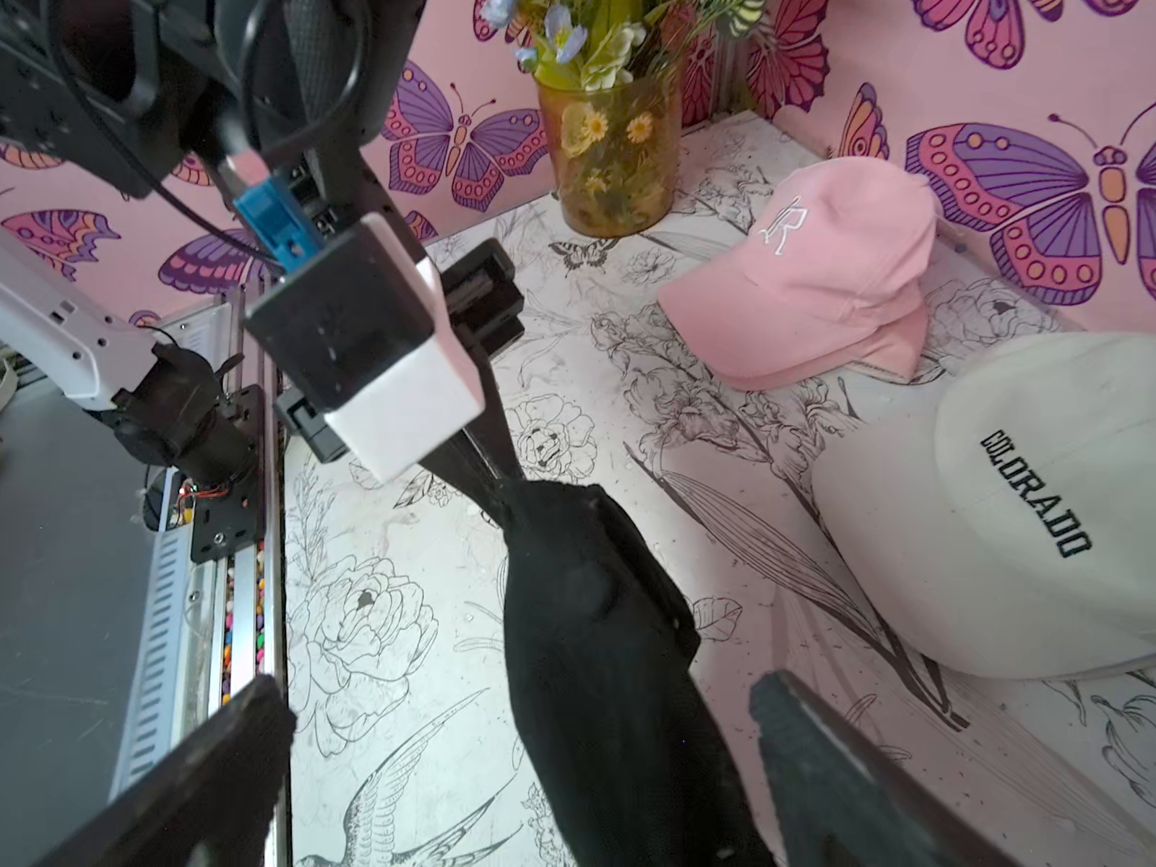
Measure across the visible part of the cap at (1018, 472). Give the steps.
Real size: about 21.1 cm
Endpoints: (1018, 338), (1018, 678)
Size in the image = 678 - 338 = 340 px
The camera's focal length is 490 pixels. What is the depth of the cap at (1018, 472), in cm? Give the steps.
Distance from the camera = focal length * real size / size in the image = 490 * 21.1 / 340 = 30.4 cm
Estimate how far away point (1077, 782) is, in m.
0.269
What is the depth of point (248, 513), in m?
0.481
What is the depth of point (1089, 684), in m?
0.290
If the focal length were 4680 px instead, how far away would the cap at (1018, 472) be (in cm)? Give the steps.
Distance from the camera = focal length * real size / size in the image = 4680 * 21.1 / 340 = 290.4 cm
